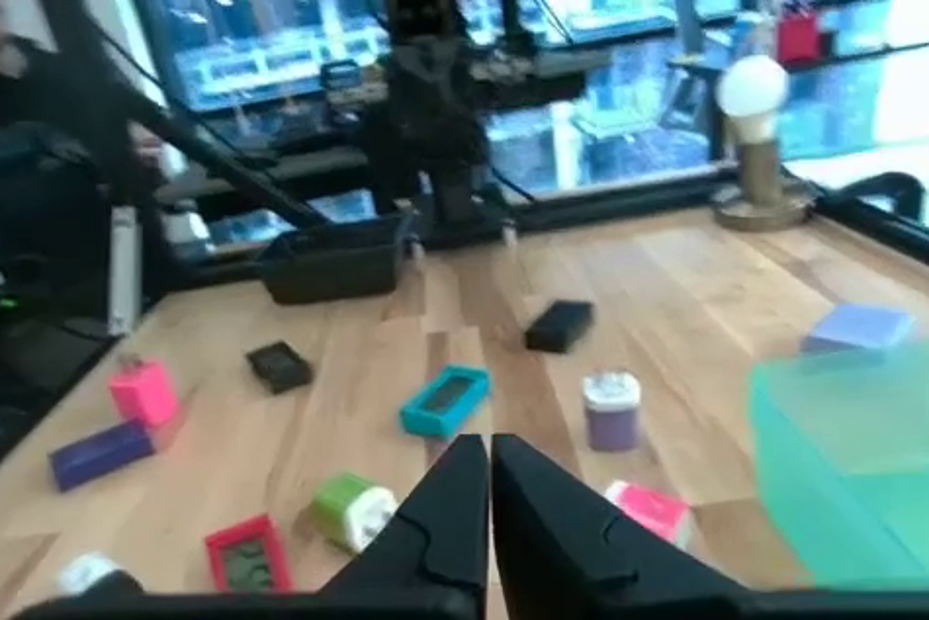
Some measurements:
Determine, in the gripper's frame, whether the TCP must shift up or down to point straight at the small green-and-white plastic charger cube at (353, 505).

For pointing at the small green-and-white plastic charger cube at (353, 505), the required vertical shift in the tool frame is down.

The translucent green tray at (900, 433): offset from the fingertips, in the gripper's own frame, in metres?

In the end effector's own frame, reaching the translucent green tray at (900, 433) takes a move of 0.212 metres to the right, 0.090 metres down and 0.174 metres forward.

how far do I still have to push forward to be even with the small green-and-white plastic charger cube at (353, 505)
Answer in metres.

Looks like 0.169 metres.

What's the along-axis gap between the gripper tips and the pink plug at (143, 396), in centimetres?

32.6 centimetres more.

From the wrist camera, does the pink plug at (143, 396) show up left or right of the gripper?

Left.

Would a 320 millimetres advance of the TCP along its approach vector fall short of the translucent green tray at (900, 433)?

No

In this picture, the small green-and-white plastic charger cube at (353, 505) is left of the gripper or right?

Left.

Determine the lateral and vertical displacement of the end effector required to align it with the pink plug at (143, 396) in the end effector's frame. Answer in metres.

To line the gripper up with the pink plug at (143, 396) in its own frame, it should move 0.228 metres to the left and 0.142 metres down.

